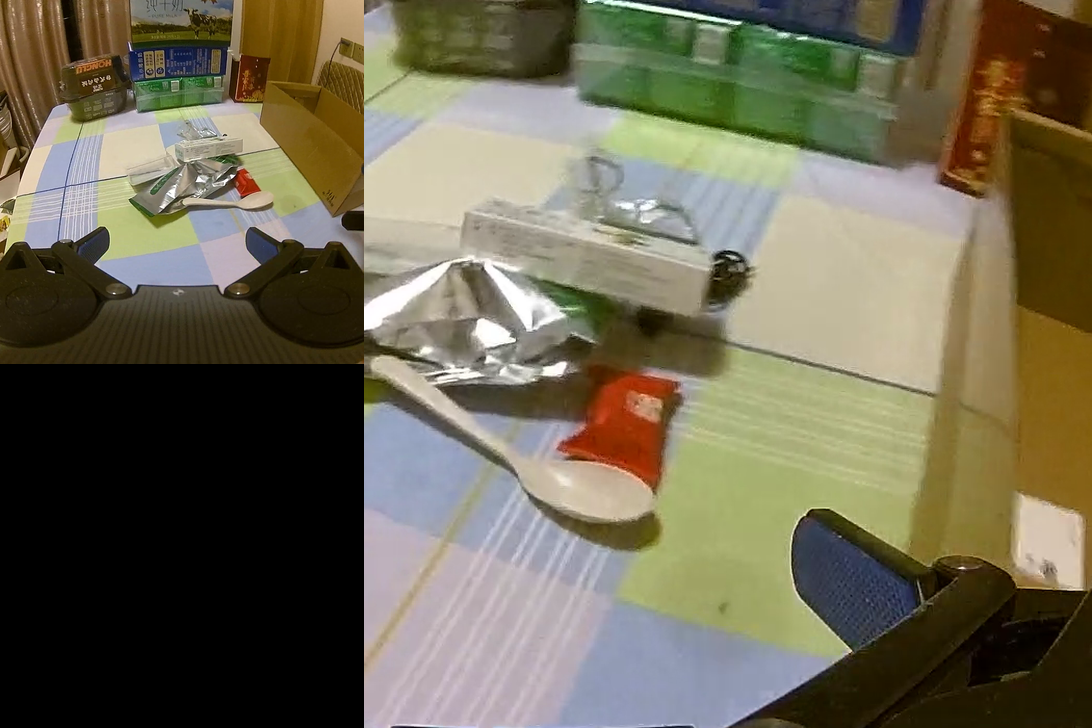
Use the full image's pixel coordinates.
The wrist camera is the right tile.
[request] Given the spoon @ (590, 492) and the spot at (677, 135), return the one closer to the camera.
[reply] The spoon @ (590, 492)
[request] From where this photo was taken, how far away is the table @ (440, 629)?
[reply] About 27.1 centimeters
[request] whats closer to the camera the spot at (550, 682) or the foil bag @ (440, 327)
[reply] The spot at (550, 682)
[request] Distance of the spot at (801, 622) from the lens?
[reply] About 30.5 centimeters
